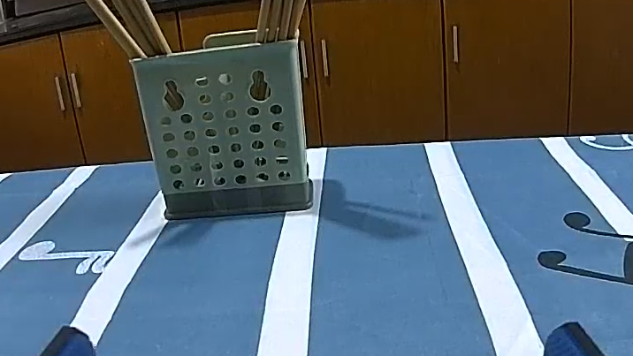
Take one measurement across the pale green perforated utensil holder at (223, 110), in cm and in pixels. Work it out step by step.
True size ≈ 12.9 cm
Opposite edges: (147, 133), (302, 117)
Size in pixels = sqrt((302 - 147)^2 + (133 - 117)^2) = 156 px
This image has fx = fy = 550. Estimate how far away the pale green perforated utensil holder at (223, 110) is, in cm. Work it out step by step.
Depth = focal length * true size / size in pixels = 550 * 12.9 / 156 = 45.5 cm
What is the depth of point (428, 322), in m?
0.306
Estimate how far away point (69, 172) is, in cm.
58.7
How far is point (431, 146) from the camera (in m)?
0.568
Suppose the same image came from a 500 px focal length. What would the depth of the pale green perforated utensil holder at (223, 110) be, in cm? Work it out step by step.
Depth = focal length * true size / size in pixels = 500 * 12.9 / 156 = 41.3 cm
